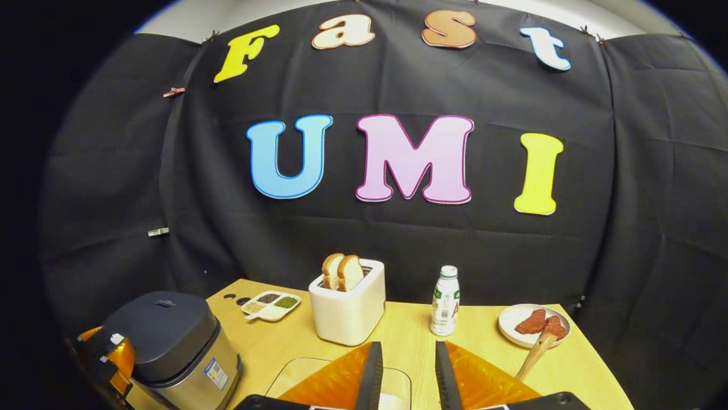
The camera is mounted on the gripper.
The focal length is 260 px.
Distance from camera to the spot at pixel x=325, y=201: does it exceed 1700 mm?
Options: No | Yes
No

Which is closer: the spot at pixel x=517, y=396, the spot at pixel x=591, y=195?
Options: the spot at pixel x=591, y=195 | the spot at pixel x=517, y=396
the spot at pixel x=517, y=396

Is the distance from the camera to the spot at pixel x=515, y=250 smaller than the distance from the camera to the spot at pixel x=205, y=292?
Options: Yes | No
Yes

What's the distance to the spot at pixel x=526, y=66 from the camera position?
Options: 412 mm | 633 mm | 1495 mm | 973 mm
633 mm

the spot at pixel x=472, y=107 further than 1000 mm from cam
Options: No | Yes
No

